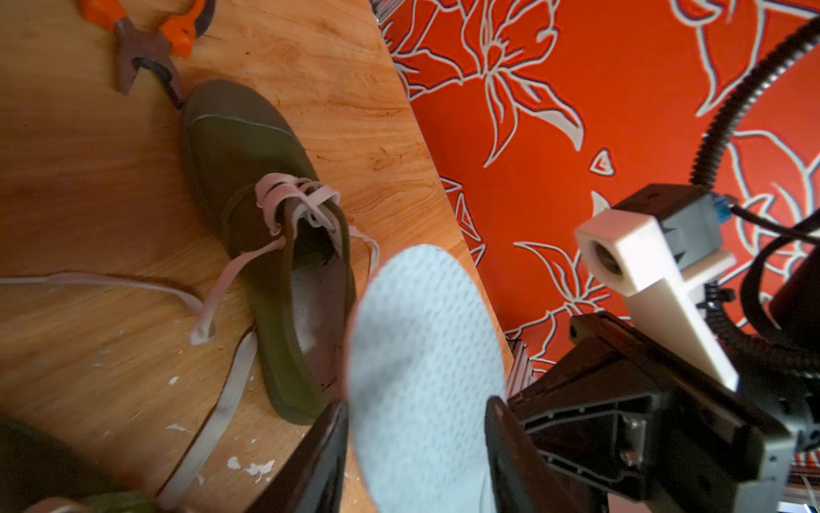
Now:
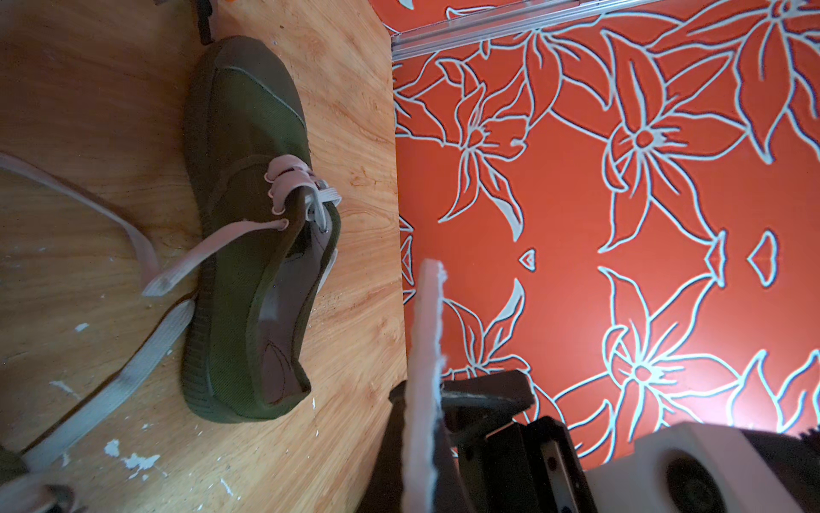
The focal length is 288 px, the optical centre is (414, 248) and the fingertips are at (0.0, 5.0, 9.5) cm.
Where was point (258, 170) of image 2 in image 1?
[250, 200]
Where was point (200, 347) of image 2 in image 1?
[266, 369]
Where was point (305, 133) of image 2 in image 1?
[297, 143]
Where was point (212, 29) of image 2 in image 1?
[178, 91]
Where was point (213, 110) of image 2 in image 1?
[198, 164]
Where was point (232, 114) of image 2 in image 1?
[214, 160]
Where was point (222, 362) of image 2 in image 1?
[283, 377]
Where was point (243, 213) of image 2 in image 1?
[243, 247]
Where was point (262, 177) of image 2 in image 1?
[255, 205]
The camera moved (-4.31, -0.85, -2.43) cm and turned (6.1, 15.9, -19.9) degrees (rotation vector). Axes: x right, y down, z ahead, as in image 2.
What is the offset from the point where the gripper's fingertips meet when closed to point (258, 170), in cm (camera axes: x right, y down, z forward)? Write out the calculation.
In image 1: (250, 200)
Lens distortion: small
Corrected for the turn = (250, 200) rotated by (-6.1, -15.9, 19.9) degrees = (158, 145)
Disparity in x = 158 - 258 = -100 px
Pixels from centre = 158 - 414 = -256 px
Depth = (focal length × move right - pixels from centre × move ahead) / disparity = (288 × (-4.31) - (-256) × (-2.43)) / (-100) = (-1241.28 - 622.08) / (-100) = -1863.36 / (-100) = 18.6 cm
Right of the camera ≈ -10.1 cm
Down from the camera ≈ -4.7 cm
From the fingertips = (right, down, depth) - fingertips = (-10.1, -4.7, 18.6) - (0.0, 5.0, 9.5) = (-10.1, -9.7, 9.1) cm
Between the fingers? no
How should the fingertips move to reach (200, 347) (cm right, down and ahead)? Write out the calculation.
In image 1: (266, 369)
Lens distortion: small
Corrected for the turn = (266, 369) rotated by (-6.1, -15.9, 19.9) degrees = (81, 349)
Disparity in x = 81 - 200 = -119 px
Pixels from centre = 81 - 414 = -333 px
Depth = (focal length × move right - pixels from centre × move ahead) / disparity = (288 × (-4.31) - (-333) × (-2.43)) / (-119) = (-1241.28 - 809.19) / (-119) = -2050.47 / (-119) = 17.2 cm
Right of the camera ≈ -12.8 cm
Down from the camera ≈ 5.6 cm
From the fingertips = (right, down, depth) - fingertips = (-12.8, 5.6, 17.2) - (0.0, 5.0, 9.5) = (-12.8, 0.6, 7.7) cm
Between the fingers? no
